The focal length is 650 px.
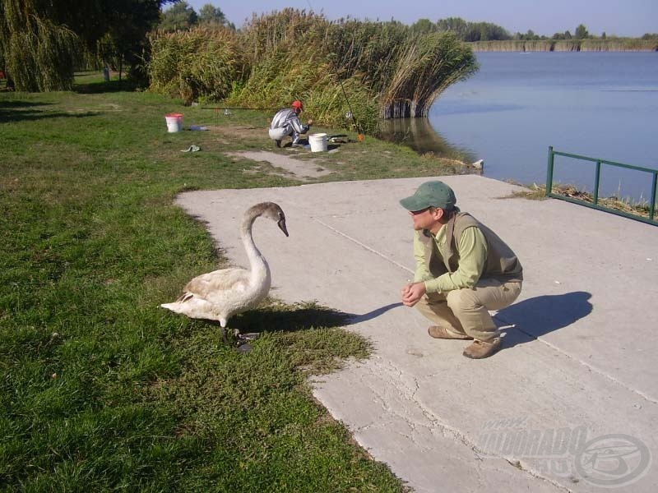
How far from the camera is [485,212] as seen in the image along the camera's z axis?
8438mm

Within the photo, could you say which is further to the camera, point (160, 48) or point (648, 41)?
point (648, 41)

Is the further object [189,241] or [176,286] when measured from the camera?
[189,241]

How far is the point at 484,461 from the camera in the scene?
11.3 ft

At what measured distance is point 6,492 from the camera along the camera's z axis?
304cm

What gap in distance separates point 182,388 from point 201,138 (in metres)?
12.5

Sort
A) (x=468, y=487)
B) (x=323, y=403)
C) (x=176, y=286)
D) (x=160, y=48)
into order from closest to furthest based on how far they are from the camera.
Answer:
(x=468, y=487), (x=323, y=403), (x=176, y=286), (x=160, y=48)

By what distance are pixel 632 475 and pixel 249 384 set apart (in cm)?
223

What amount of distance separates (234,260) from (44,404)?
300 cm

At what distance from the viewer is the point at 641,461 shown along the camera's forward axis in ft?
11.1

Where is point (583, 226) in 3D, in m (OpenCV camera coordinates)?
(3.06, -0.24, 7.79)

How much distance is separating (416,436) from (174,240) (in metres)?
4.18

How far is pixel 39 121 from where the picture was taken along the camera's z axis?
696 inches

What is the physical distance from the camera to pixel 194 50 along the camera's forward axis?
25.5 meters

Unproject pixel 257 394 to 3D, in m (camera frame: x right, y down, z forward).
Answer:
(-0.45, 0.92, 4.02)

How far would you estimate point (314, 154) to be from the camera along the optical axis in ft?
45.1

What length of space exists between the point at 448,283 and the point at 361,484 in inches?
59.7

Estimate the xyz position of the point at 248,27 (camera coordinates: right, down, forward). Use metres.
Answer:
(-3.02, -8.25, 24.38)

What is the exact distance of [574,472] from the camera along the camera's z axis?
334cm

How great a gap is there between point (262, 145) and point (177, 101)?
35.6ft

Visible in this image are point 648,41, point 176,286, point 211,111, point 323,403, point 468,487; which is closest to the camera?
point 468,487

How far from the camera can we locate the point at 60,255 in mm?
6582

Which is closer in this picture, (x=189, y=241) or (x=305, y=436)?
(x=305, y=436)
